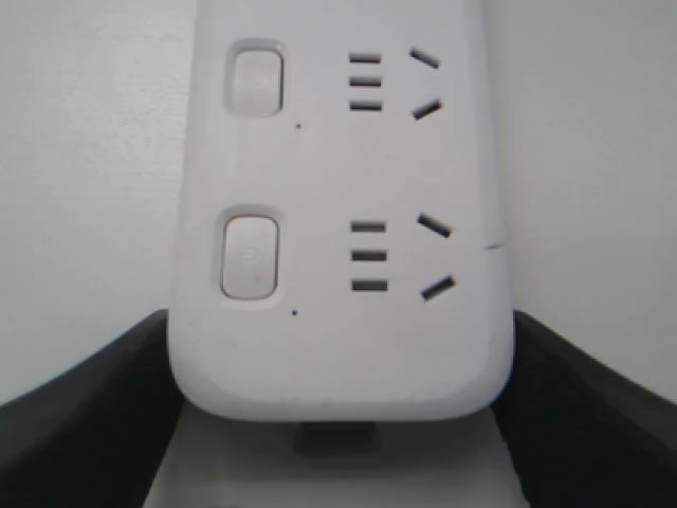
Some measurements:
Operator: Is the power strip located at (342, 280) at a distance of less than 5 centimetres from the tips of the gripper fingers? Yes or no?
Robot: Yes
